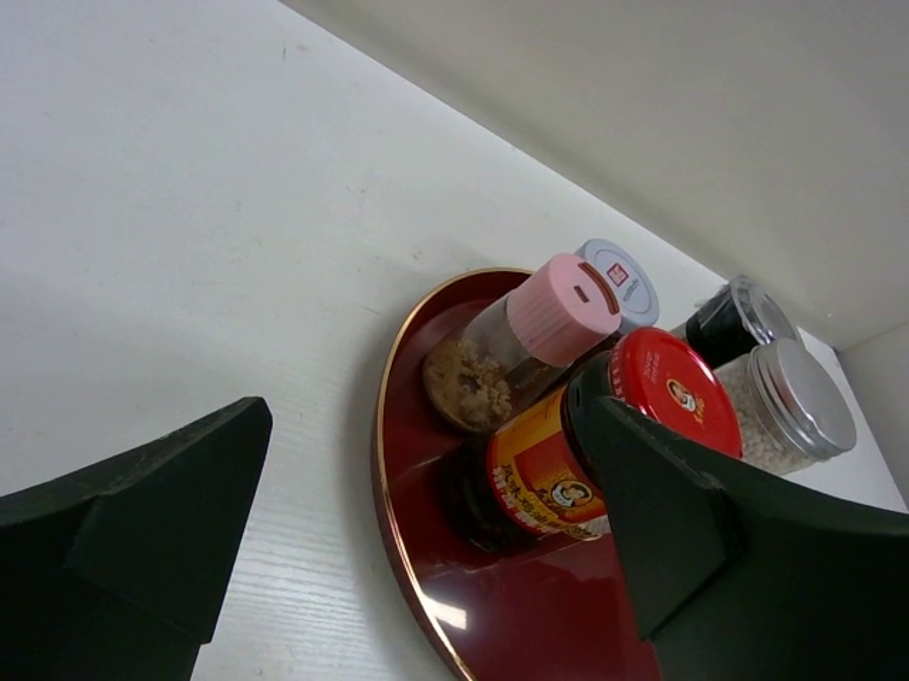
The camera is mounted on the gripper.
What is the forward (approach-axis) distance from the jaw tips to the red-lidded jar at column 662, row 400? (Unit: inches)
1.2
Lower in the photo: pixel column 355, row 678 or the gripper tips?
pixel column 355, row 678
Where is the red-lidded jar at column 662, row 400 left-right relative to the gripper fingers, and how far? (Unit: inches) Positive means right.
3.3
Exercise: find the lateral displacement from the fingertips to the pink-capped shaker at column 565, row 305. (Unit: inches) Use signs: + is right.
2.3
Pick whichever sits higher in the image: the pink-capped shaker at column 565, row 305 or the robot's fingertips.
the pink-capped shaker at column 565, row 305
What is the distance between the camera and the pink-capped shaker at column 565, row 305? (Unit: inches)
9.8
